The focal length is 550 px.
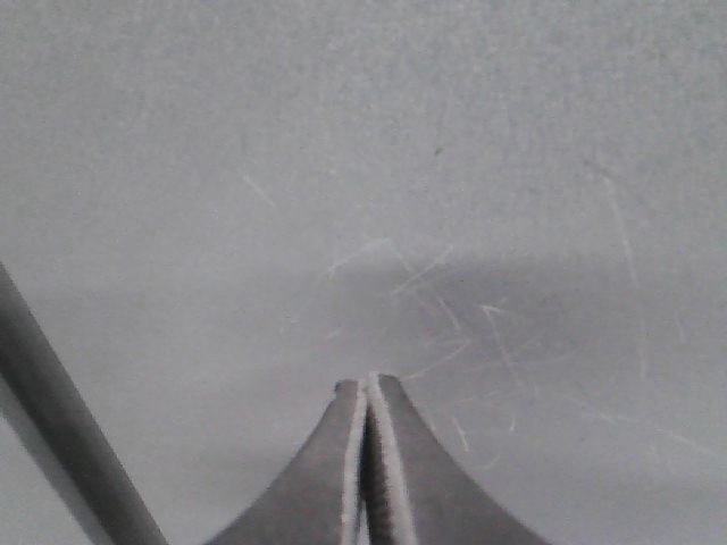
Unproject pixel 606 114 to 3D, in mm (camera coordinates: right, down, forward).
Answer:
(49, -30, 116)

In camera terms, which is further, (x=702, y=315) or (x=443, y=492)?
(x=702, y=315)

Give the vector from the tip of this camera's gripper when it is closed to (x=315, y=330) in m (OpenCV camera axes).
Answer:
(-0.016, -0.012, 0.039)

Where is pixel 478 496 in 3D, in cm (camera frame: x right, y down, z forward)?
(1.4, 3.0, 7.2)

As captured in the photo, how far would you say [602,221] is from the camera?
0.129 metres

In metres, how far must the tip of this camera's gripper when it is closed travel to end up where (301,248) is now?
0.047

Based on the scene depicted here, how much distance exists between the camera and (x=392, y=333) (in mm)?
153

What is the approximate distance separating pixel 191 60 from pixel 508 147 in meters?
0.072

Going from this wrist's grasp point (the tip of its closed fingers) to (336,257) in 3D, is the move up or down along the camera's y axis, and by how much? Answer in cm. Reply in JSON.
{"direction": "up", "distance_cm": 3.3}

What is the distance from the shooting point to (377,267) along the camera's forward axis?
0.143 m

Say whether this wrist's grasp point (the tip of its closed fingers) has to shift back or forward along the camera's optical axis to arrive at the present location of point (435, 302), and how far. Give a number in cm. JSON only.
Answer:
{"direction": "forward", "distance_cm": 2.9}

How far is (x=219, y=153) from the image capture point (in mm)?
133

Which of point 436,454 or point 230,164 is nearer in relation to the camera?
point 436,454

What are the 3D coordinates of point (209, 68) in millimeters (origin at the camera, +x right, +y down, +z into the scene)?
(-35, -42, 122)

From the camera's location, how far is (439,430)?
170 millimetres

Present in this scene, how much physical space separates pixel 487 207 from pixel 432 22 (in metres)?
0.043

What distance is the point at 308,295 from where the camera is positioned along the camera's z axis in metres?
0.151

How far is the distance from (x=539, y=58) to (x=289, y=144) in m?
0.057

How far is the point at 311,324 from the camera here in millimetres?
155

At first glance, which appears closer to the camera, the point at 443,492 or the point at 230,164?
the point at 443,492

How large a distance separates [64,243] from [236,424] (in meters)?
0.075

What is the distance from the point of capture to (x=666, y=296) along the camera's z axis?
136 mm

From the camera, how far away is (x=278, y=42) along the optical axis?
117 millimetres

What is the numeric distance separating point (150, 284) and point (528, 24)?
116 millimetres

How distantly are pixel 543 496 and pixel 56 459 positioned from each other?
168mm
